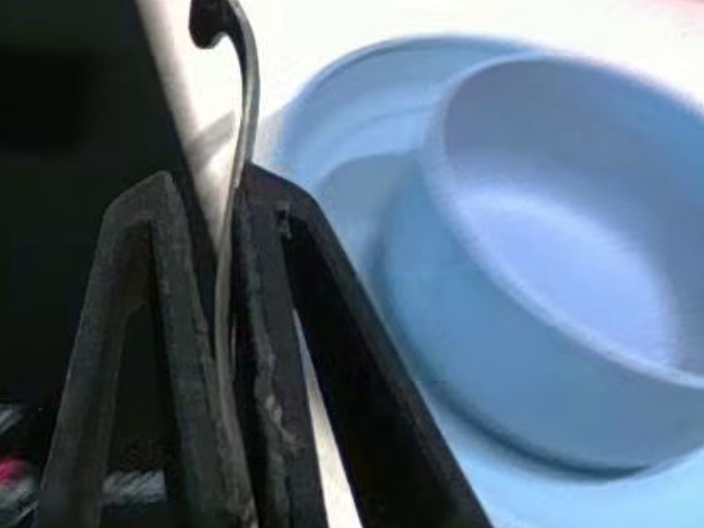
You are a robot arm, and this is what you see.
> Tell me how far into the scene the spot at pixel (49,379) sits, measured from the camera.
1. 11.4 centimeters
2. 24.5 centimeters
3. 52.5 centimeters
2
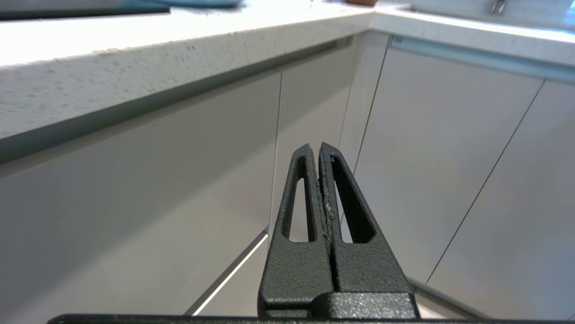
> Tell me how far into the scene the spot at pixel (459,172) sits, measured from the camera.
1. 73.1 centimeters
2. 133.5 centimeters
1
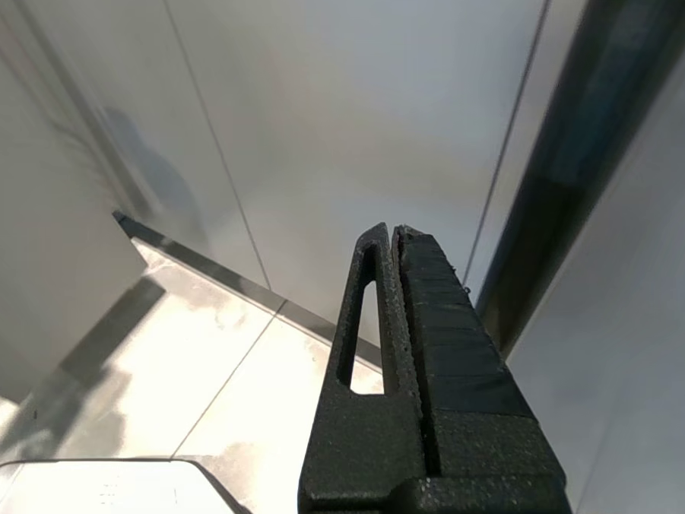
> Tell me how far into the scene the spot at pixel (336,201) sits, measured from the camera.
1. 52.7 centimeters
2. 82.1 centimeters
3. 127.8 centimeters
1
